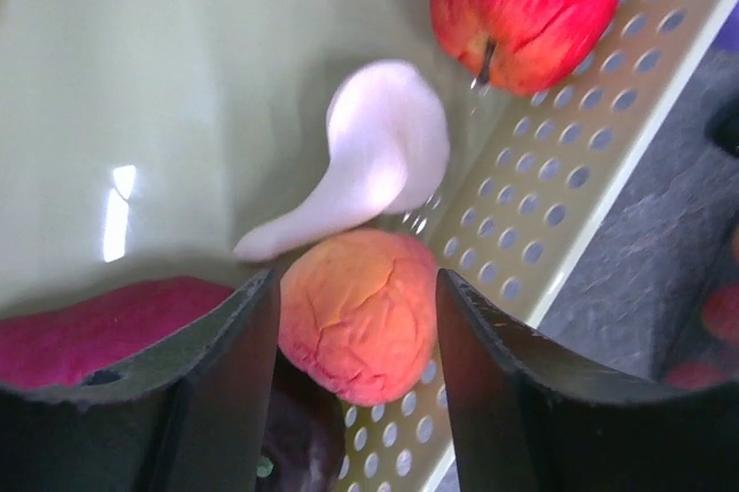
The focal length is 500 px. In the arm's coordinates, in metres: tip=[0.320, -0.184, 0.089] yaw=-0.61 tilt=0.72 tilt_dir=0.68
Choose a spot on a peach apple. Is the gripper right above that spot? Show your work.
Peach apple: at (358, 311)
Going straight down, the gripper lands at: (346, 264)
Gap right in the picture ≈ 0.002 m
Gap up in the picture ≈ -0.015 m
Picture right, in the arm's axes = (cos(yaw), sin(yaw)) = (cos(-0.61), sin(-0.61)) = (0.820, -0.573)
Picture up, in the arm's axes = (-sin(yaw), cos(yaw)) = (0.573, 0.820)
Move = gap right · picture right + gap up · picture up = 0.002 · (0.820, -0.573) + (-0.015) · (0.573, 0.820) = (-0.007, -0.013) m
Goal = tip + move = (0.320, -0.184) + (-0.007, -0.013) = (0.313, -0.197) m
Length of the move = √((-0.007)² + (-0.013)²) = 0.015 m
Lined up (within 0.02 m)? 0.015 < 0.02, so yes
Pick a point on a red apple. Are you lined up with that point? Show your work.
Red apple: at (524, 5)
Going straight down, the gripper lands at: (346, 264)
Gap right in the picture ≈ 0.056 m
Gap up in the picture ≈ 0.083 m
Picture right, in the arm's axes = (cos(yaw), sin(yaw)) = (cos(-0.61), sin(-0.61)) = (0.820, -0.573)
Picture up, in the arm's axes = (-sin(yaw), cos(yaw)) = (0.573, 0.820)
Move = gap right · picture right + gap up · picture up = 0.056 · (0.820, -0.573) + 0.083 · (0.573, 0.820) = (0.093, 0.036) m
Goal = tip + move = (0.320, -0.184) + (0.093, 0.036) = (0.413, -0.148) m
Length of the move = √(0.093² + 0.036²) = 0.100 m
Lined up (within 0.02 m)? 0.100 ≥ 0.02, so no
